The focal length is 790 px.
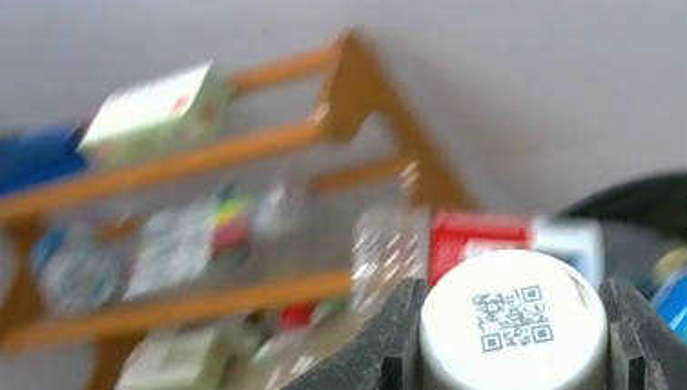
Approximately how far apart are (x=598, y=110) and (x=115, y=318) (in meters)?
0.495

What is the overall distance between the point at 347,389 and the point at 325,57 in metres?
0.574

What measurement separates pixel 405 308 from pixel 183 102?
1.817ft

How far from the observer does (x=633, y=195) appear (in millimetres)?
418

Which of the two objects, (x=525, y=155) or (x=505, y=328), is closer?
(x=505, y=328)

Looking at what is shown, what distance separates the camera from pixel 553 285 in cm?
12.1

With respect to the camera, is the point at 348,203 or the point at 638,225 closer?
the point at 638,225

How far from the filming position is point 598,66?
59.8cm

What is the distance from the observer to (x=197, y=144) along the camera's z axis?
668mm

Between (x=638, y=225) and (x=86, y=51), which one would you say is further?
(x=86, y=51)

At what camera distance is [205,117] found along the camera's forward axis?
66.1cm

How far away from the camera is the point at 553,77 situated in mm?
625

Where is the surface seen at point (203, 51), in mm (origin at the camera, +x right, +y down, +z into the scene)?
(-119, -127, 747)

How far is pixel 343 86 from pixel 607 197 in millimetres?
250

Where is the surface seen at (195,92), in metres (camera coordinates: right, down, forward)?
(-0.110, -0.080, 0.658)

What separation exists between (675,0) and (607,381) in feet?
1.572

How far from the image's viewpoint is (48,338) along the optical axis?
0.855 m

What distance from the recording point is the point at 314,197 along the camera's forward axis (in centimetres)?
76.3

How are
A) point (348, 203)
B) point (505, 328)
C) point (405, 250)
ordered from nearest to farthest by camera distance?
1. point (505, 328)
2. point (405, 250)
3. point (348, 203)

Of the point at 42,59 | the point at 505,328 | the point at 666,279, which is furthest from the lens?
the point at 42,59

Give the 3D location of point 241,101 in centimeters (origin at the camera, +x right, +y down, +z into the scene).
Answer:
(-8.0, -7.8, 69.3)

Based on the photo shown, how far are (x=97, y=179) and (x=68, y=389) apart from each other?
39.0 centimetres

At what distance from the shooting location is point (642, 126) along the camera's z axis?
2.092 ft
